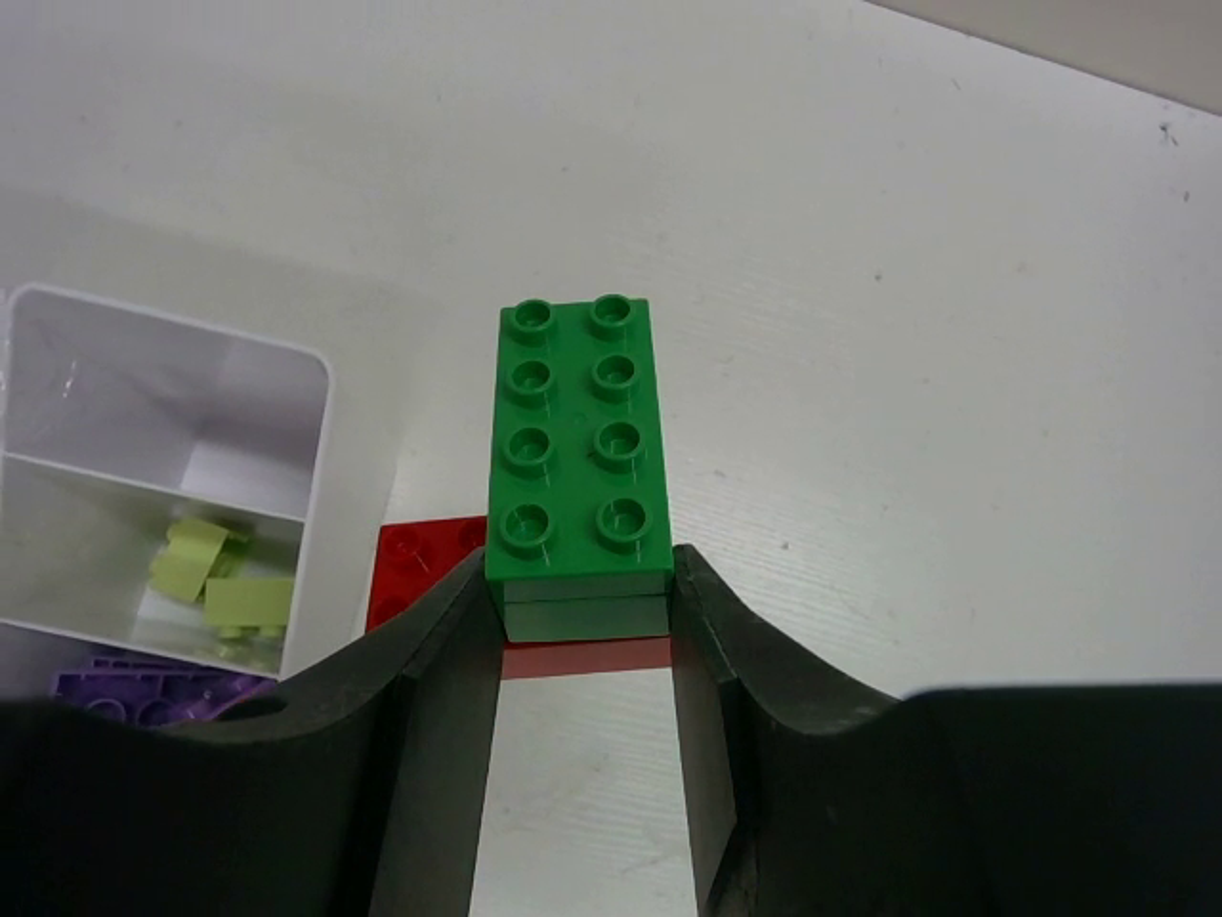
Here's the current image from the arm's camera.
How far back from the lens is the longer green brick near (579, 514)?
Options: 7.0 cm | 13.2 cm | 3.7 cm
13.2 cm
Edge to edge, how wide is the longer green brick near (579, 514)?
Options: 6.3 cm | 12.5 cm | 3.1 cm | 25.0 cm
3.1 cm
